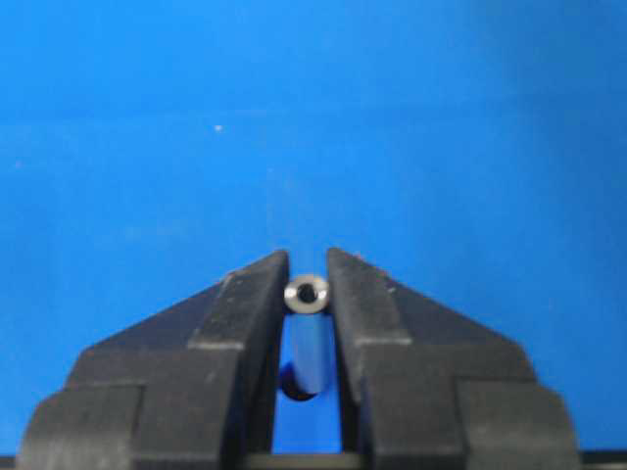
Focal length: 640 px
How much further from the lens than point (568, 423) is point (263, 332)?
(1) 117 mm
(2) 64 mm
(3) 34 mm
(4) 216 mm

(3)

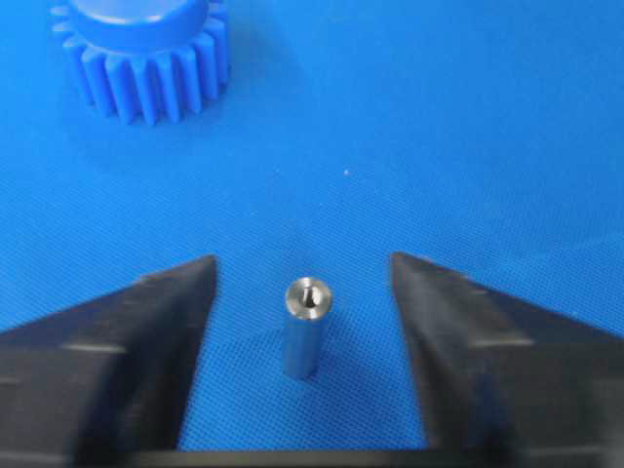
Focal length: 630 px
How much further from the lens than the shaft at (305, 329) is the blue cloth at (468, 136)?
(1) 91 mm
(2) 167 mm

(1)

